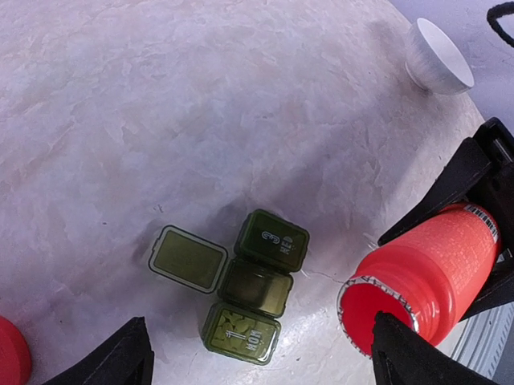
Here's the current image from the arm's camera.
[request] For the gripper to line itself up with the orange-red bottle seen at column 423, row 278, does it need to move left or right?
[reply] right
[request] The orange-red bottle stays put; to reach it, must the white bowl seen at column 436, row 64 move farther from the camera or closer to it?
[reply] closer
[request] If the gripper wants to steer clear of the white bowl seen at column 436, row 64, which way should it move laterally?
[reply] left
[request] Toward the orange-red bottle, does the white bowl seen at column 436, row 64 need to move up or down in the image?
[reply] down
